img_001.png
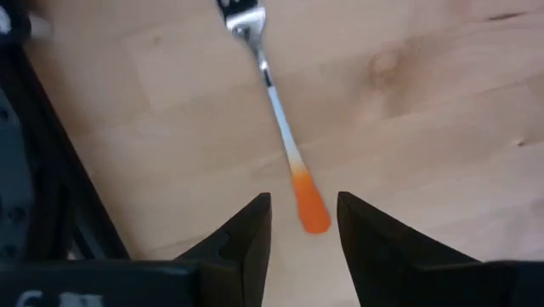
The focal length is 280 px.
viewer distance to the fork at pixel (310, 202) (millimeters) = 193
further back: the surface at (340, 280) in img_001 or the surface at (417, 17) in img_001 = surface at (340, 280) in img_001
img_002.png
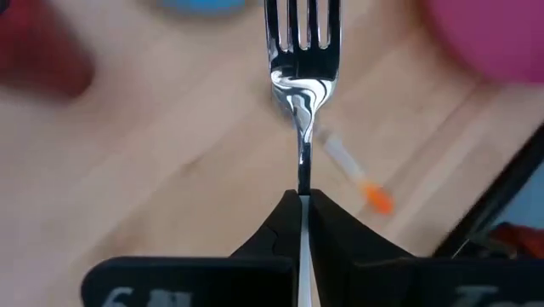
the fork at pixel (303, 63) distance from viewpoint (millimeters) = 96
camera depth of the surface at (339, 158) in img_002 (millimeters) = 262
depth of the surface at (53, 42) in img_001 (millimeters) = 156
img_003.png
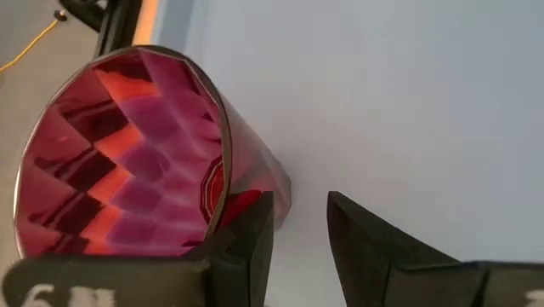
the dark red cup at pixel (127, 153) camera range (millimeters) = 128
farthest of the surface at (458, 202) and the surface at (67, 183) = surface at (458, 202)
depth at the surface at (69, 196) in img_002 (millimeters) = 212
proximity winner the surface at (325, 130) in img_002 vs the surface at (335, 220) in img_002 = surface at (335, 220) in img_002
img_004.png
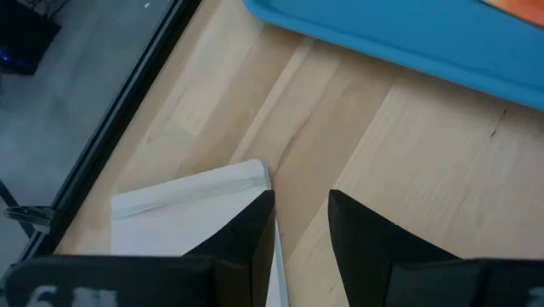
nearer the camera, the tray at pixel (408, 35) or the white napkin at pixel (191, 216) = tray
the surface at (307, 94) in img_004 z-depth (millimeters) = 240
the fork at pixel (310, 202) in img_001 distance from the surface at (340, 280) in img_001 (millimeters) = 73
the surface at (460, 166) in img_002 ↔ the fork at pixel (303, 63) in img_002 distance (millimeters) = 276
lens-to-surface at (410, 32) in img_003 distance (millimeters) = 172
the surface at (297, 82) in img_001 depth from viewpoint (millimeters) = 169
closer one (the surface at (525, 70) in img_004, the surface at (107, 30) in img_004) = surface at (525, 70) in img_004
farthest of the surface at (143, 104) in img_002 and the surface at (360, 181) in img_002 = surface at (360, 181) in img_002
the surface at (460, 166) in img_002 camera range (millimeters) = 292
